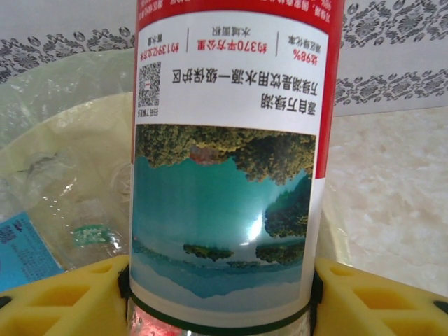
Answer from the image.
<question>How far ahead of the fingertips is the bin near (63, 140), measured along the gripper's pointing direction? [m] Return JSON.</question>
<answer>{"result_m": 0.144}</answer>
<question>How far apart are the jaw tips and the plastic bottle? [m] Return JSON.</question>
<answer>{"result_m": 0.045}</answer>
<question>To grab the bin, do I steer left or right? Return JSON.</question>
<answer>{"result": "left"}</answer>
